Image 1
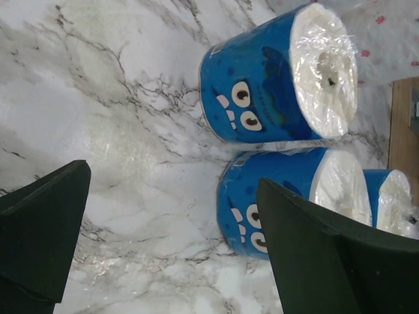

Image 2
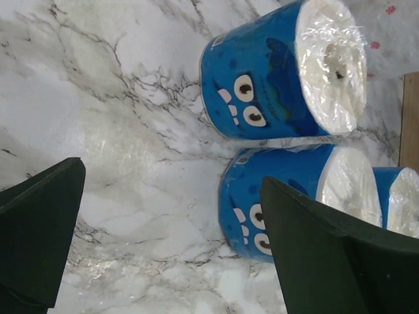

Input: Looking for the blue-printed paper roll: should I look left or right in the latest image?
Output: Right
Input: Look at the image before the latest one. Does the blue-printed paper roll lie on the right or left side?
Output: Right
